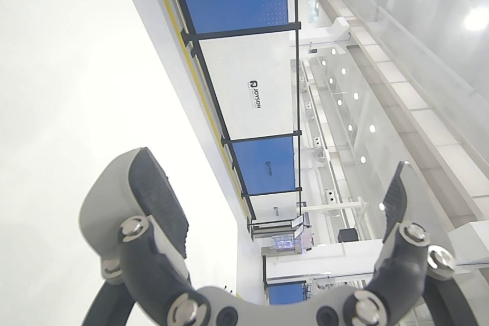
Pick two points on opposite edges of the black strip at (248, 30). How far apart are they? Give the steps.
Actual size: about 100.7 cm
Endpoints: (188, 38), (301, 25)
Size in pixels = sqrt((301 - 188)^2 + (38 - 25)^2) = 114 px
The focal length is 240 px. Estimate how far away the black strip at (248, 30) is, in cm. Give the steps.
Depth = focal length * actual size / size in pixels = 240 * 100.7 / 114 = 212.0 cm
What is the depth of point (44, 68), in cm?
22.2
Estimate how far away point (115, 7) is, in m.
0.340
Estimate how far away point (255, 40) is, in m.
2.129
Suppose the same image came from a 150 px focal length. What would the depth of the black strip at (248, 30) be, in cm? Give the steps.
Depth = focal length * actual size / size in pixels = 150 * 100.7 / 114 = 132.5 cm
